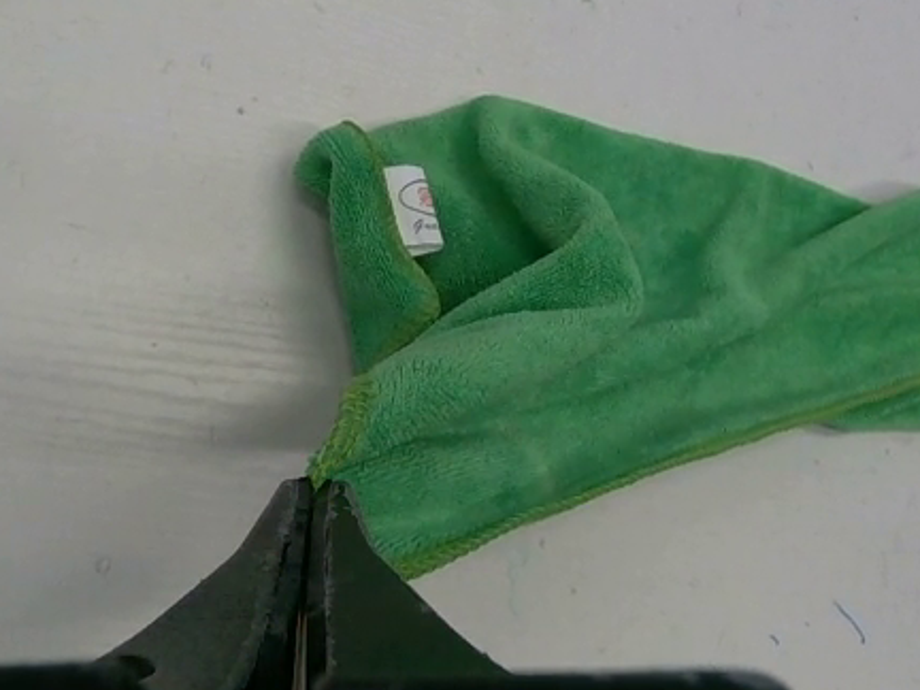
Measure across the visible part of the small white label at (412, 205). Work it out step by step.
True size: about 2.9 cm
Endpoints: (403, 167), (425, 254)
Size in pixels = sqrt((425 - 403)^2 + (254 - 167)^2) = 90 px
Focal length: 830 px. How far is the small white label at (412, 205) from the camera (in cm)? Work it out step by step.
Depth = focal length * true size / size in pixels = 830 * 2.9 / 90 = 26.7 cm
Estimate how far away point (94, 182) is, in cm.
24.0
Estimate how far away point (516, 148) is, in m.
0.279
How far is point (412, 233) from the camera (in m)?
0.257
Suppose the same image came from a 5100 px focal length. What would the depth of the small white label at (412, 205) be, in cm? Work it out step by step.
Depth = focal length * true size / size in pixels = 5100 * 2.9 / 90 = 164.3 cm
